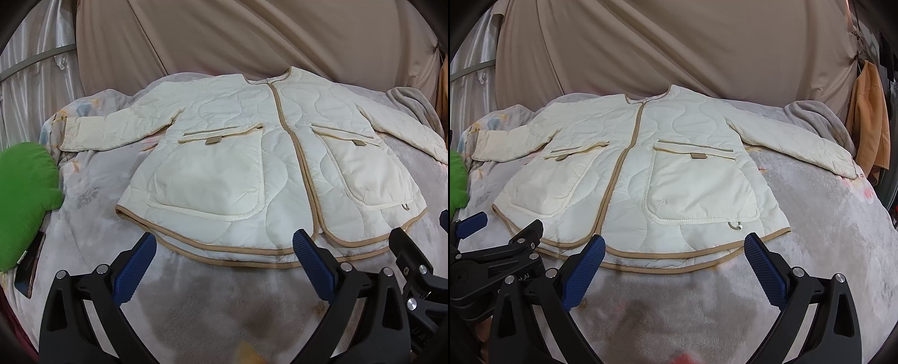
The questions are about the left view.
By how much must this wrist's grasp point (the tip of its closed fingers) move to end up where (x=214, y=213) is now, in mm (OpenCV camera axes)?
(-8, -3, 50)

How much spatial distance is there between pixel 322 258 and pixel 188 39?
63.5cm

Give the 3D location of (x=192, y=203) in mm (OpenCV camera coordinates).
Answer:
(-34, 22, 190)

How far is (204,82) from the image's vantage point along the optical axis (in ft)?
1.514

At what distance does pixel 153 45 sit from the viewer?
42.4 cm

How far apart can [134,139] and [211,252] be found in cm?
35.2

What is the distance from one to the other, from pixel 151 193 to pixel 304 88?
436 mm

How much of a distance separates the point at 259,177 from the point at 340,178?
0.110 m

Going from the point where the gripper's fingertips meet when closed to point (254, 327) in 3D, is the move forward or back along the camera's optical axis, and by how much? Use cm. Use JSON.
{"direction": "back", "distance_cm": 2.3}

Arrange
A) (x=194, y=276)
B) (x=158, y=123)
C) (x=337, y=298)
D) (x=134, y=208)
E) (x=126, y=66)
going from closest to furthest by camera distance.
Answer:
1. (x=337, y=298)
2. (x=194, y=276)
3. (x=134, y=208)
4. (x=158, y=123)
5. (x=126, y=66)

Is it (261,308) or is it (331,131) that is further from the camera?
(331,131)

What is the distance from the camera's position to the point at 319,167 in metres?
0.206

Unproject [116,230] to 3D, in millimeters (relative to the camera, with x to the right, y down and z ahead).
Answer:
(-143, 63, 195)

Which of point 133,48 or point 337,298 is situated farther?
point 133,48

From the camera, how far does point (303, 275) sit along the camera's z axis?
134 mm

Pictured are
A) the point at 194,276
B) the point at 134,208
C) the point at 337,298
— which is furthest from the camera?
the point at 134,208

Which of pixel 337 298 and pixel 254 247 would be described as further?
pixel 254 247

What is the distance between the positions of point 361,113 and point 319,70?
253 mm

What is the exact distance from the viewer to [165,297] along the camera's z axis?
0.441 feet

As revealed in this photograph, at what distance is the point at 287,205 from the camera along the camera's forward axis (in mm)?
173

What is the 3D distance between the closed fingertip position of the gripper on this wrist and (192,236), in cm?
5.2

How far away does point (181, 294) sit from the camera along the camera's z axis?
13.7 cm

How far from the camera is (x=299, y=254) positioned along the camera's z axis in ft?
0.315

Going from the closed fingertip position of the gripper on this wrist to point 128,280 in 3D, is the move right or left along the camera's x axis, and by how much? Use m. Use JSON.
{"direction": "left", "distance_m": 0.047}

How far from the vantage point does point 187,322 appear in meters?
0.115

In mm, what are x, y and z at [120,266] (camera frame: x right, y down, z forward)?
(-51, 41, 68)

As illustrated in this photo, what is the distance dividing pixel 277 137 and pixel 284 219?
0.150 meters
